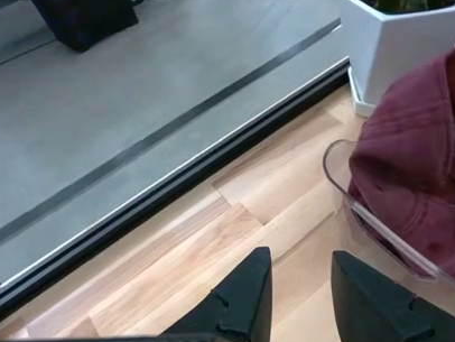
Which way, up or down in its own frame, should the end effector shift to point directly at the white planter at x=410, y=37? up
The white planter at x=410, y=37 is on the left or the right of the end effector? right
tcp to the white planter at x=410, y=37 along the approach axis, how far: roughly 26.8 centimeters
